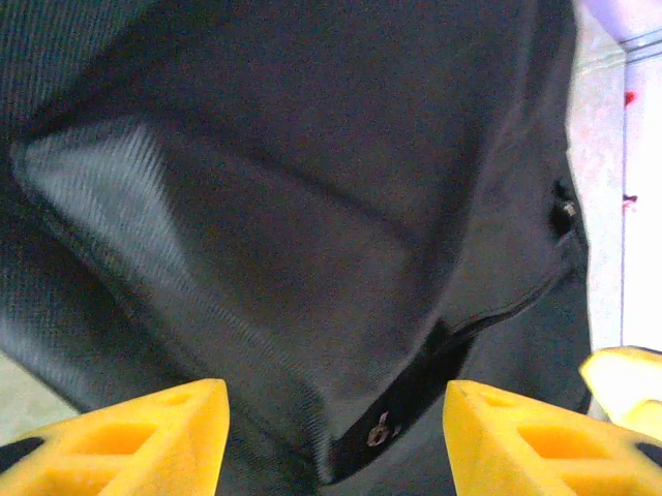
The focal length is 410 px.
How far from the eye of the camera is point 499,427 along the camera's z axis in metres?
0.068

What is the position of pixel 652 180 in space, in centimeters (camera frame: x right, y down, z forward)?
(51.5, -10.8, 64.5)

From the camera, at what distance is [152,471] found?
5.8 cm

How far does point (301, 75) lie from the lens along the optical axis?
131 mm

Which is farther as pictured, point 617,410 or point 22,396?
point 617,410

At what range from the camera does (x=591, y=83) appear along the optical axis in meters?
0.531

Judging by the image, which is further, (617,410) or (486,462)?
(617,410)

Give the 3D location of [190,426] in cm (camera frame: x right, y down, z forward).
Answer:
(-2.5, 3.2, 7.2)

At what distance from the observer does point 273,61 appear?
5.00 inches

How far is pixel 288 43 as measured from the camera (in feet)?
0.424

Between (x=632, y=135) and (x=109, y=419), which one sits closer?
(x=109, y=419)

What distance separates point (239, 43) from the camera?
0.402 ft

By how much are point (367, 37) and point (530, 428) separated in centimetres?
13.2

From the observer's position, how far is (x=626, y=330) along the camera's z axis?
0.664m

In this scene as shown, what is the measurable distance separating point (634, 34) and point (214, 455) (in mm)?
824

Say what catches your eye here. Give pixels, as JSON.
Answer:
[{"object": "zipper slit", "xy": [460, 333]}]

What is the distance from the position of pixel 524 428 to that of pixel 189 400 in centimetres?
6.2

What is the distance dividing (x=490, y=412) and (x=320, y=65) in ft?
0.375
